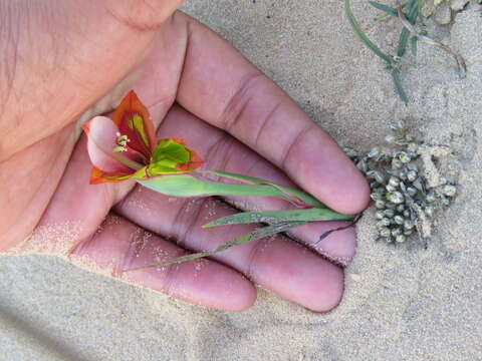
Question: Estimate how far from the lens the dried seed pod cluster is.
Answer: 10.8 inches.

